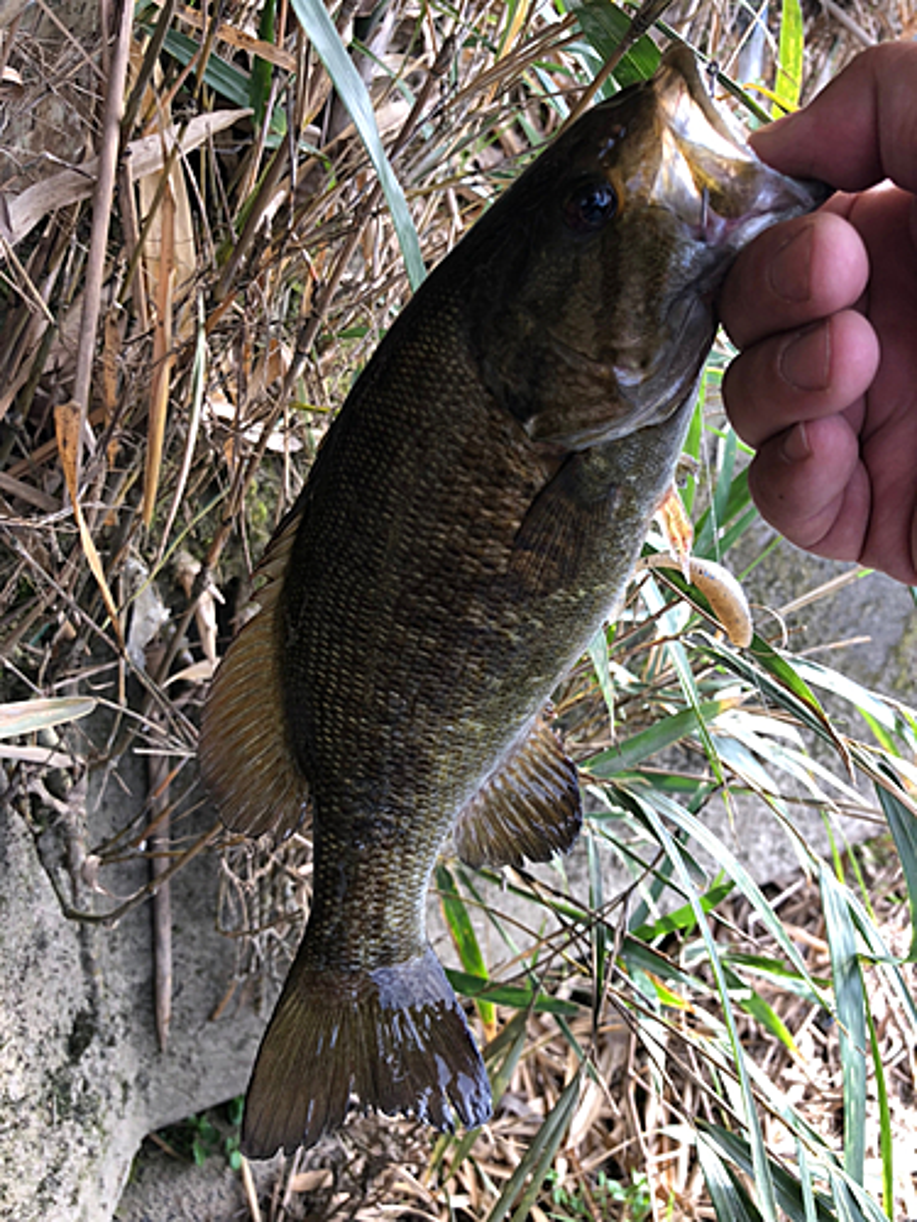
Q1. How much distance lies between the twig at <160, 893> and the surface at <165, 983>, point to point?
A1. 3.2 cm.

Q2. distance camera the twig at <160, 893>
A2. 48.6 cm.

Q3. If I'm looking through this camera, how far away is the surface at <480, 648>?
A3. 30.3 cm.

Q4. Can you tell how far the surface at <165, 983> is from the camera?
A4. 49.6 cm.

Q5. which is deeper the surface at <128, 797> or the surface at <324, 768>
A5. The surface at <128, 797>.

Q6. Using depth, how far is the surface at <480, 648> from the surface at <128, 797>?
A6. 21.3 cm.

